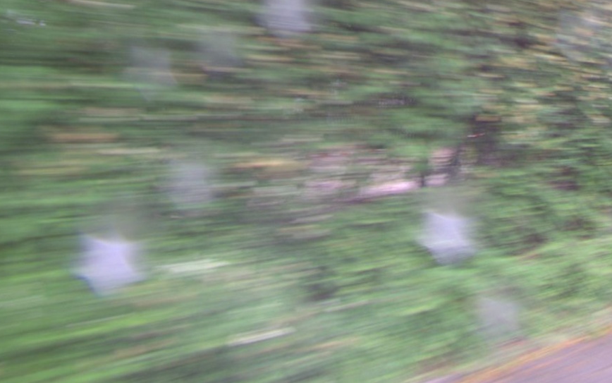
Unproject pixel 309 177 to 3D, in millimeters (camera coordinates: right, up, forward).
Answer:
(24, 77, 3835)

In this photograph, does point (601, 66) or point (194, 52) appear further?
point (601, 66)

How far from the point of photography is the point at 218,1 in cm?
316

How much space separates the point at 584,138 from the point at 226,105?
3.23m

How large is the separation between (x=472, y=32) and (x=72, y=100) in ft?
8.92

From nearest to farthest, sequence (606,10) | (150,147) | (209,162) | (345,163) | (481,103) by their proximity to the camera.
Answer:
(150,147)
(209,162)
(345,163)
(481,103)
(606,10)

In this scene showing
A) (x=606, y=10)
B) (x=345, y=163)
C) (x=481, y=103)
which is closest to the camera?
(x=345, y=163)

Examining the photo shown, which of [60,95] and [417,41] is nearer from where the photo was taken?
[60,95]

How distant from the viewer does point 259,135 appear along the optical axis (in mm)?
3484

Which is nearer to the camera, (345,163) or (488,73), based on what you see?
(345,163)

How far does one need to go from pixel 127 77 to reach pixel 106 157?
1.12ft

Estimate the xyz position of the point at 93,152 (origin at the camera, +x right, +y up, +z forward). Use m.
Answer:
(-0.87, 0.16, 2.97)

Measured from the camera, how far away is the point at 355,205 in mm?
9324

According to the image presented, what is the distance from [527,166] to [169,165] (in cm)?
287

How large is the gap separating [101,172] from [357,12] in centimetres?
157

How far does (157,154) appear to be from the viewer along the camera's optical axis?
10.2ft

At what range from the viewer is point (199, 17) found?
318 centimetres

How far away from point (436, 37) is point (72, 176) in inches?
88.4

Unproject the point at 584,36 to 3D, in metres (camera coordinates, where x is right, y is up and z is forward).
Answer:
(2.13, 1.13, 5.11)

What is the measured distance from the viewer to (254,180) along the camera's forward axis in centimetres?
347

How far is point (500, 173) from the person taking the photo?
15.8ft

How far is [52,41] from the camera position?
277cm

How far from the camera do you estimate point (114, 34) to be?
2938mm
